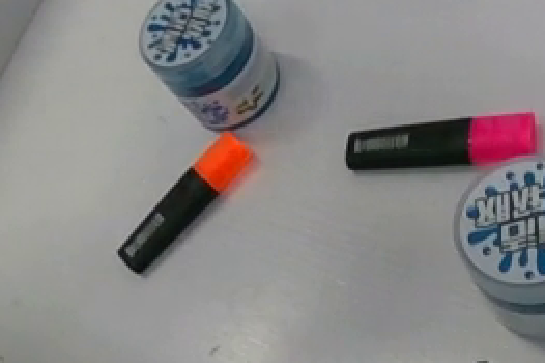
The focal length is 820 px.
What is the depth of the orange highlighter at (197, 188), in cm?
50.8
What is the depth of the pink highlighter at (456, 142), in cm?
44.9
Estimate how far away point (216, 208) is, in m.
0.51
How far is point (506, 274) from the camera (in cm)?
34.4
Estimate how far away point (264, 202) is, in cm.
49.6
